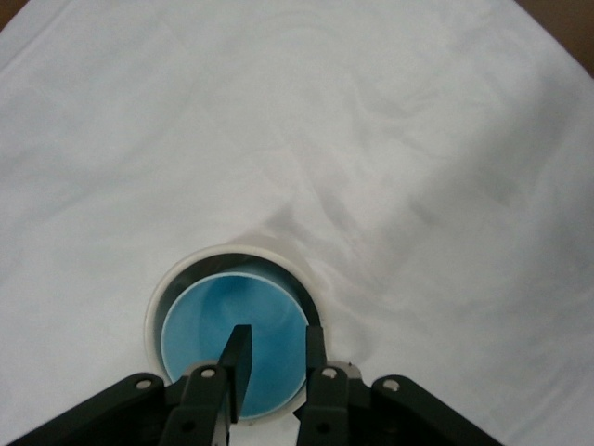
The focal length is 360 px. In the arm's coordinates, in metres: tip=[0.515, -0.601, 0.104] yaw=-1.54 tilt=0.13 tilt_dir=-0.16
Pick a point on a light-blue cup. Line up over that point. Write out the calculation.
Light-blue cup: at (225, 287)
Going straight down, the gripper lands at: (281, 327)
Offset right in the picture ~ -0.034 m
Offset up in the picture ~ 0.027 m
Picture right, in the arm's axes = (cos(yaw), sin(yaw)) = (cos(-1.54), sin(-1.54)) = (0.031, -1.000)
Picture up, in the arm's axes = (-sin(yaw), cos(yaw)) = (1.000, 0.031)
Move = offset right * picture right + offset up * picture up = -0.034 * (0.031, -1.000) + 0.027 * (1.000, 0.031) = (0.026, 0.035) m
Target = tip + move = (0.515, -0.601) + (0.026, 0.035) = (0.541, -0.566) m
Distance to move = sqrt(0.026**2 + 0.035**2) = 0.044 m
Lined up already (within 0.02 m)? 0.044 >= 0.02, so no
